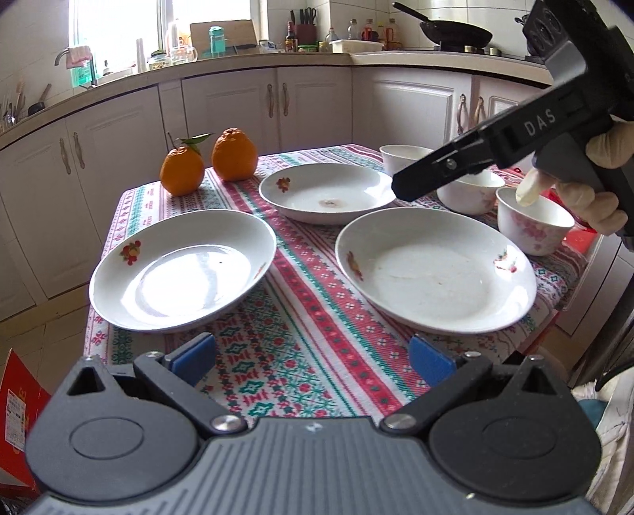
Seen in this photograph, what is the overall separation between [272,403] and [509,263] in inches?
9.45

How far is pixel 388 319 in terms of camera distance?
22.2 cm

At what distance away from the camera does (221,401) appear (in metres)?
0.164

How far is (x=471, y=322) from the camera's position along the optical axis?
201 mm

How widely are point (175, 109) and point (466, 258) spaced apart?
105.8 centimetres

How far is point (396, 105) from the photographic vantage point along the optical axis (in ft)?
3.339

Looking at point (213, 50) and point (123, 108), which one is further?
point (213, 50)

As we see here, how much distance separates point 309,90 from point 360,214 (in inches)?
41.63

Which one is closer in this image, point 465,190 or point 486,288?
point 486,288

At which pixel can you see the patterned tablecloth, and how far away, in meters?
(309,317), 0.225 meters

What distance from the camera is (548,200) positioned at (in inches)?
11.66

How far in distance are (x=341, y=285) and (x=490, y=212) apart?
0.281m

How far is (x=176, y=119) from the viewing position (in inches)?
35.50

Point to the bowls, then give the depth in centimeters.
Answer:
(531,226), 25.0 centimeters

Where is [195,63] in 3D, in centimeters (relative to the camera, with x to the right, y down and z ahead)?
(-41.8, -71.3, 79.9)

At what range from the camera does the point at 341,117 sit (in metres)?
1.243

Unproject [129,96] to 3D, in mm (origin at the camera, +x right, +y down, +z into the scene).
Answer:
(-644, -595, 756)

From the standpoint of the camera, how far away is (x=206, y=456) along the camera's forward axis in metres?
0.047

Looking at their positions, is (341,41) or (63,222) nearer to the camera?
(63,222)
